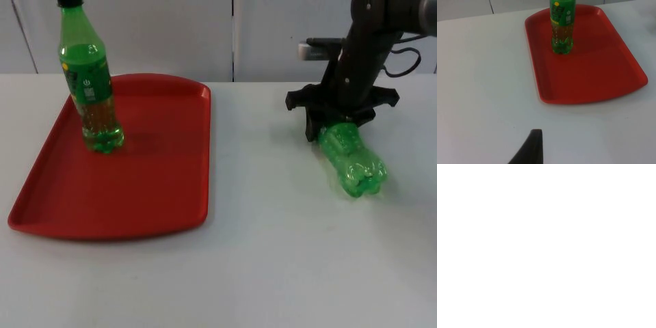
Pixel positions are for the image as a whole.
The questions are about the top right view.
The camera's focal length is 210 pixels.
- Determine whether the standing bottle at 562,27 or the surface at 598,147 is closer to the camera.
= surface at 598,147
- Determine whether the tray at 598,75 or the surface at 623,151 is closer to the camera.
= surface at 623,151
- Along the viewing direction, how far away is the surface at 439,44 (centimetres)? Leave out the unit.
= 62.6
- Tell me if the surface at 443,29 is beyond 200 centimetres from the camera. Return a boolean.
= False
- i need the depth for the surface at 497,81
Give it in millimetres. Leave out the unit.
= 524
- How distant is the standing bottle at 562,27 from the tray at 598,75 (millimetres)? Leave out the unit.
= 145
